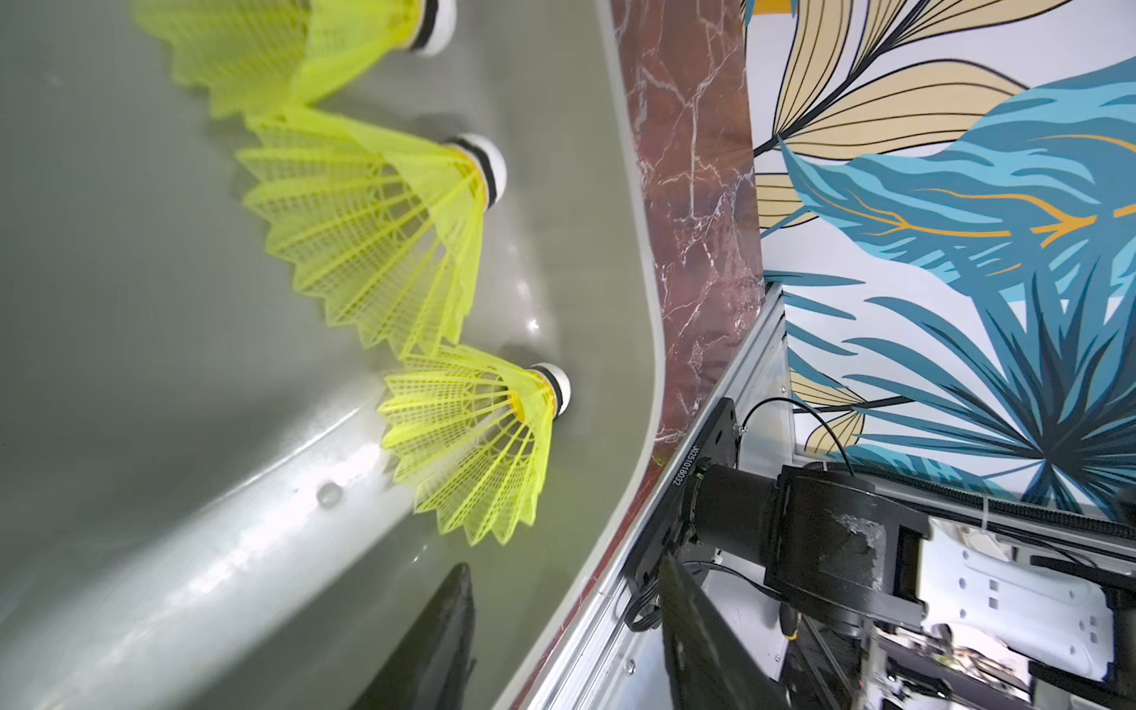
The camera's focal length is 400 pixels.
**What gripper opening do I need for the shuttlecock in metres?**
0.061

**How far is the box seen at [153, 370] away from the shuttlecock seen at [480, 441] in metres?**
0.103

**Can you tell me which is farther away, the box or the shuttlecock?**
shuttlecock

